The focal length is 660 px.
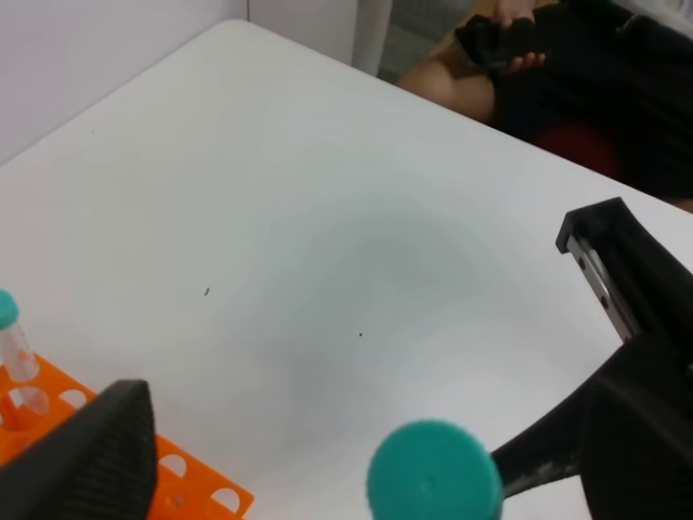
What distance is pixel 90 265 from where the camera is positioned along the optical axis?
39.9 cm

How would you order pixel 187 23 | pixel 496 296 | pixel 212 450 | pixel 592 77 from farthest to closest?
pixel 592 77 > pixel 187 23 > pixel 496 296 > pixel 212 450

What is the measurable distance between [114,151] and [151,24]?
4.98 inches

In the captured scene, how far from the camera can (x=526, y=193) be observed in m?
0.504

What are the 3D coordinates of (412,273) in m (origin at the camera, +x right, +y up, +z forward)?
(0.044, -0.012, 0.433)

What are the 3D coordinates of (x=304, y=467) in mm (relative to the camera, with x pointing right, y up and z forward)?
(-21, -108, 336)

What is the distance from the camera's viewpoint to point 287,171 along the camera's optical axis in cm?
48.2

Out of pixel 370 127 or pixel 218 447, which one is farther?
pixel 370 127

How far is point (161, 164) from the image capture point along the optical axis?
468 millimetres

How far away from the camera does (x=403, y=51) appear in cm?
157.8

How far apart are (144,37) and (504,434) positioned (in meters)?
0.403

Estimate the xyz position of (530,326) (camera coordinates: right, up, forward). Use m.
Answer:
(0.116, -0.045, 0.418)

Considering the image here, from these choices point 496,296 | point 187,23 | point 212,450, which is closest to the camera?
point 212,450

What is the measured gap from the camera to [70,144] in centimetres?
46.8

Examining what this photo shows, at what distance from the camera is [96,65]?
1.618 ft

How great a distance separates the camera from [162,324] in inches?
14.93

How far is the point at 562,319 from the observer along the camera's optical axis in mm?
426

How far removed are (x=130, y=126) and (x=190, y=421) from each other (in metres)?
0.248

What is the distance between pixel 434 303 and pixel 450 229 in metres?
0.071

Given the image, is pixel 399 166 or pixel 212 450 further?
pixel 399 166

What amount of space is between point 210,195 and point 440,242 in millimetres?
162

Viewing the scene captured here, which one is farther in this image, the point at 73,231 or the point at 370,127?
the point at 370,127

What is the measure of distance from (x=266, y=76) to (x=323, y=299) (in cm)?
24.0
